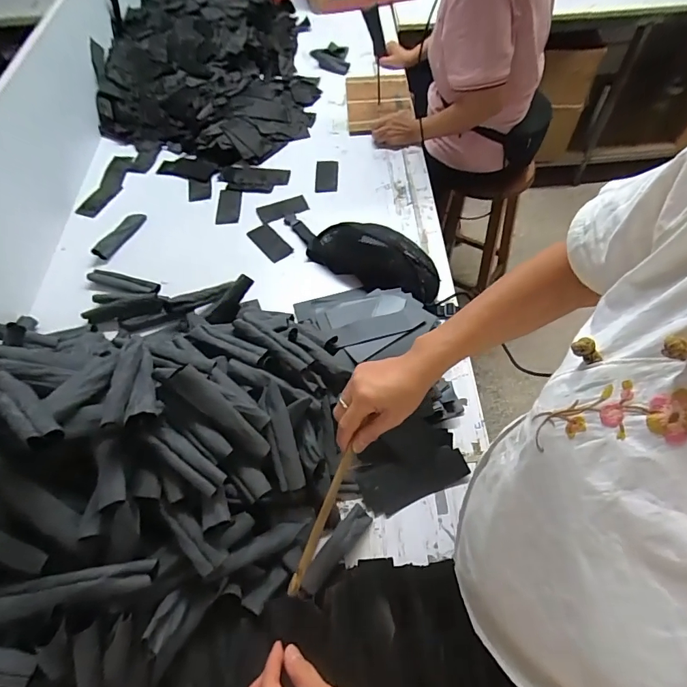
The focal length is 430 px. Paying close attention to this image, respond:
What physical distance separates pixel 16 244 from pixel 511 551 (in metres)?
1.124

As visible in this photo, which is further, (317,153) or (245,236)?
(317,153)

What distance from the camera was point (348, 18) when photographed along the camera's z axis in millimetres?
1407

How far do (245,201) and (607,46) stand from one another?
1.676 metres

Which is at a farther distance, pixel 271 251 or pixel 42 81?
pixel 42 81

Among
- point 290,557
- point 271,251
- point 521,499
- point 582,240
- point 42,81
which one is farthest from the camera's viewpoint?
point 42,81

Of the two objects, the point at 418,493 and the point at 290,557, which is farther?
the point at 418,493

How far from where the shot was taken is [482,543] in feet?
1.286

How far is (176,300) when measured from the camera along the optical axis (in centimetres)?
84.3

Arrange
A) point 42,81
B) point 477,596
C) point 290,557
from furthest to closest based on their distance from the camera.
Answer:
1. point 42,81
2. point 290,557
3. point 477,596

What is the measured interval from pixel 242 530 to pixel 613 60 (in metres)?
2.300

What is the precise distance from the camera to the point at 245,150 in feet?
3.658

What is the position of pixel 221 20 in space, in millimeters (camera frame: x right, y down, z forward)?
(-340, -905, 1254)

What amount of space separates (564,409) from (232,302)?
2.179 feet

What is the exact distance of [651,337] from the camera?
8.95 inches

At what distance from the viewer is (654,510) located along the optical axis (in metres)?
0.198

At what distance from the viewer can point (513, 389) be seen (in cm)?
157.4

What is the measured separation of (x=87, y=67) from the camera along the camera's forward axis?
1184mm

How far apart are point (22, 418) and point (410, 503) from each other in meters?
0.502

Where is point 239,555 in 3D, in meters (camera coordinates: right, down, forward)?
(-0.127, 0.263, 0.528)

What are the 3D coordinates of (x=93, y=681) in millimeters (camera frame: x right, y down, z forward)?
(-264, 359, 457)

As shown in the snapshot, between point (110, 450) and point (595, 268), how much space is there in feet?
1.723

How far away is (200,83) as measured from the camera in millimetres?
1232
